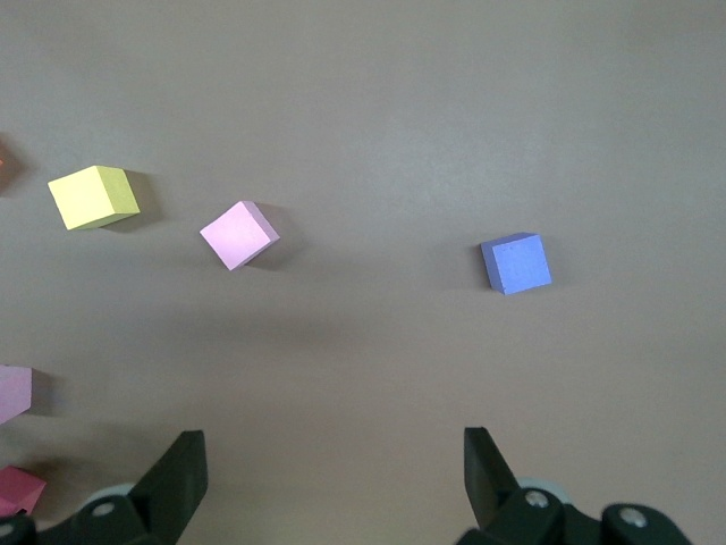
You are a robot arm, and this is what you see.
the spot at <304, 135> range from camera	56.1 cm.
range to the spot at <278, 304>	59.3 cm.
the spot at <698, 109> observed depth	54.7 cm.
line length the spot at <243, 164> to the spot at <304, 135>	8.8 cm.
